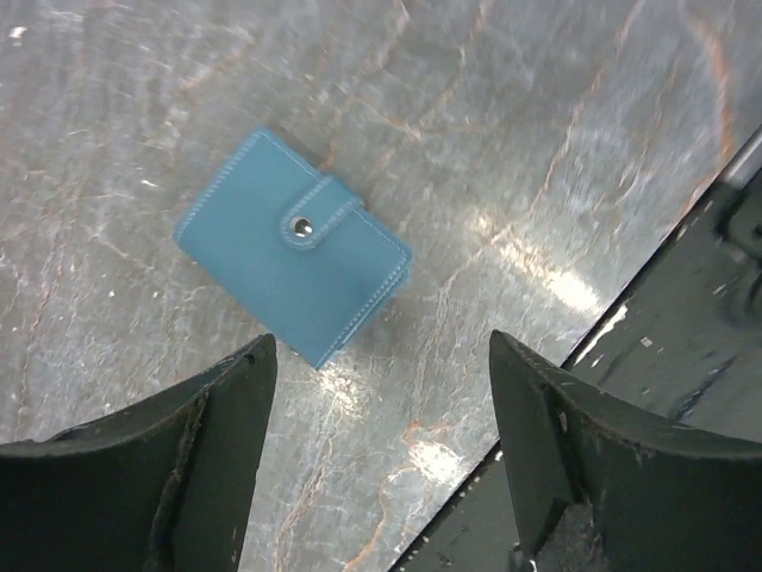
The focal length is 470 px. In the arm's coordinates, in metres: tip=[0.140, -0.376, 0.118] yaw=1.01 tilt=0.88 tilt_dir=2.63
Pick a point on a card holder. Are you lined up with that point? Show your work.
Card holder: at (279, 231)
Where the gripper would land if lowered vertically: (396, 326)
Offset right in the picture ≈ -0.057 m
Offset up in the picture ≈ 0.049 m
Picture right, in the arm's axes = (cos(yaw), sin(yaw)) = (cos(1.01), sin(1.01)) = (0.532, 0.847)
Picture up, in the arm's axes = (-sin(yaw), cos(yaw)) = (-0.847, 0.532)
Move = offset right * picture right + offset up * picture up = -0.057 * (0.532, 0.847) + 0.049 * (-0.847, 0.532) = (-0.072, -0.022) m
Target = tip + move = (0.140, -0.376) + (-0.072, -0.022) = (0.068, -0.398) m
Length of the move = sqrt((-0.072)^2 + (-0.022)^2) = 0.075 m
Lined up (within 0.02 m)? 0.075 >= 0.02, so no
